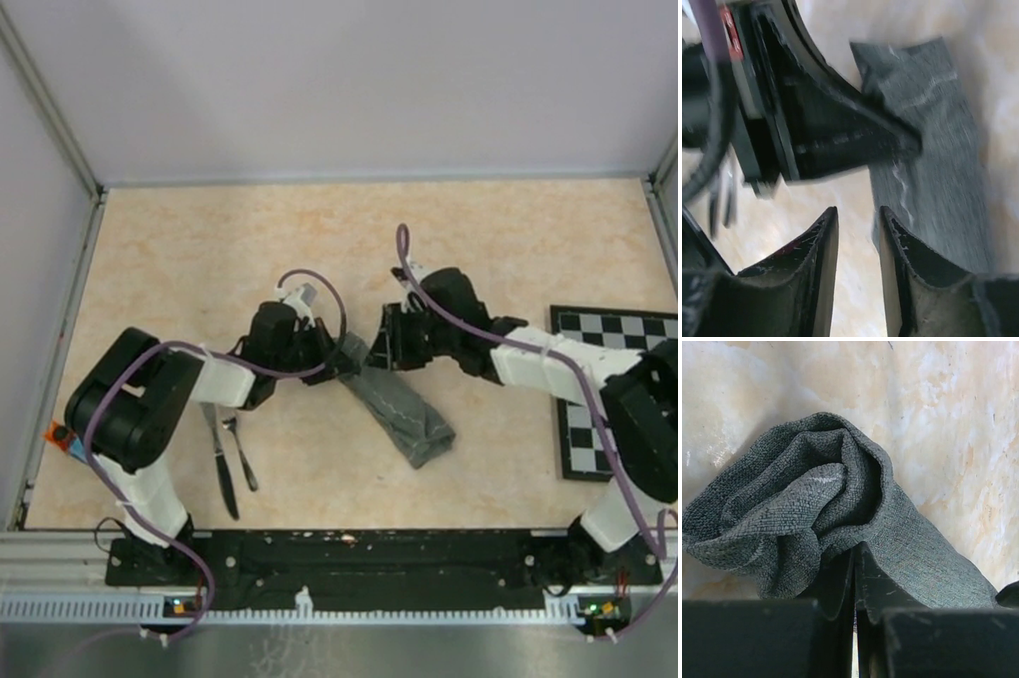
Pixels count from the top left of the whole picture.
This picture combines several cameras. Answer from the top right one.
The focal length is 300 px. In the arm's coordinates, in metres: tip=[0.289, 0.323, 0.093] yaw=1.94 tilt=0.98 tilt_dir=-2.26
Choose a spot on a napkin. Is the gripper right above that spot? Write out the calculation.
Napkin: pixel (933, 175)
Where the gripper would land: (915, 198)
Error right in the image ≈ 0.012 m
Error up in the image ≈ 0.016 m
Image right, in the arm's axes = (cos(yaw), sin(yaw)) = (cos(1.94), sin(1.94)) = (-0.361, 0.933)
Image up, in the arm's axes = (-sin(yaw), cos(yaw)) = (-0.933, -0.361)
Move = error right · image right + error up · image up = 0.012 · (-0.361, 0.933) + 0.016 · (-0.933, -0.361) = (-0.019, 0.005) m
New position = tip + move = (0.289, 0.323) + (-0.019, 0.005) = (0.270, 0.328) m
Distance to move = √((-0.019)² + 0.005²) = 0.01965 m
Lined up (within 0.02 m)? 0.01965 < 0.02, so yes
